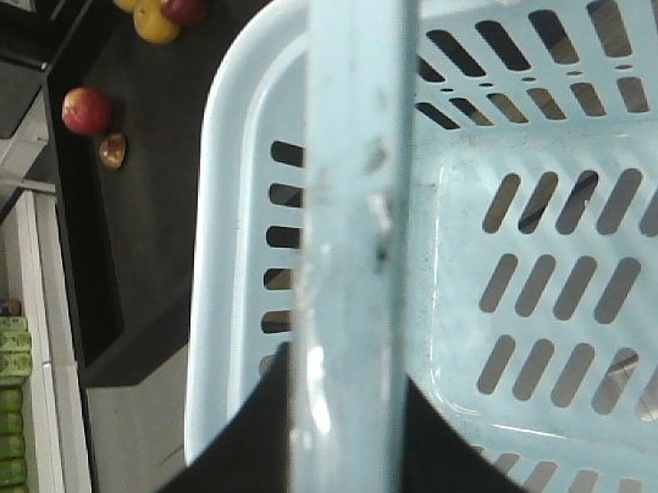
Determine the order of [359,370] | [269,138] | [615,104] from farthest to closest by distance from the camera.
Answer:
[615,104], [269,138], [359,370]

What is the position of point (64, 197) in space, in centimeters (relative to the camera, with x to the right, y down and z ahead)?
(-49.6, -9.3, 114.4)

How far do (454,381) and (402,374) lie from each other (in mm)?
248

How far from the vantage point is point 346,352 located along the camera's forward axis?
0.073 meters

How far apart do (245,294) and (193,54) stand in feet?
2.927

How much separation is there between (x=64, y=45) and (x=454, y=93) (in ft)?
3.992

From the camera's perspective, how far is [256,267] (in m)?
0.222

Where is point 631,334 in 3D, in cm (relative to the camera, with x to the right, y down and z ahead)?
(13.1, 3.8, 26.5)

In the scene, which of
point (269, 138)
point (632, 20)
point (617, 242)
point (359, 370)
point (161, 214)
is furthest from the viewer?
point (161, 214)

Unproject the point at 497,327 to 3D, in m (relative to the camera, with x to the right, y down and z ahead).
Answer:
(0.083, 0.040, 0.299)

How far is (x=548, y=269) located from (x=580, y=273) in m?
0.014

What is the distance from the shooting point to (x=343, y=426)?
0.073 meters

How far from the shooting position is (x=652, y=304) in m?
0.261

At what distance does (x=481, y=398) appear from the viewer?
0.304 metres

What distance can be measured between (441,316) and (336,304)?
0.251m

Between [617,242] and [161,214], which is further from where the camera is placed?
[161,214]

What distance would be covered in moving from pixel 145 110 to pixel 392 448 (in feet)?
3.699

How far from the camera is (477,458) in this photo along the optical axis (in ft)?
0.266

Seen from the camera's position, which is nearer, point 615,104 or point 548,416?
point 615,104

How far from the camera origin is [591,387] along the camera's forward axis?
0.274 meters

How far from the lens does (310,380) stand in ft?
0.244

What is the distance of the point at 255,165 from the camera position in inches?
8.48

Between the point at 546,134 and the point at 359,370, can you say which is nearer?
the point at 359,370
